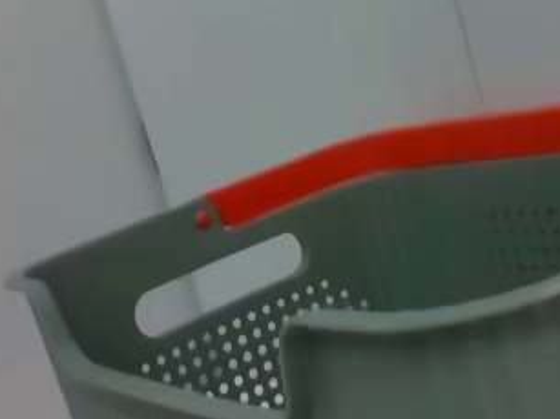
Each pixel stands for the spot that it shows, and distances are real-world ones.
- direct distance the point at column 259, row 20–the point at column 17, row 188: 0.26 m.
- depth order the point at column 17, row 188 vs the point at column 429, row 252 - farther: The point at column 17, row 188.
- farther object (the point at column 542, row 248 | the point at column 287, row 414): The point at column 542, row 248.
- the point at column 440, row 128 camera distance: 0.63 m.
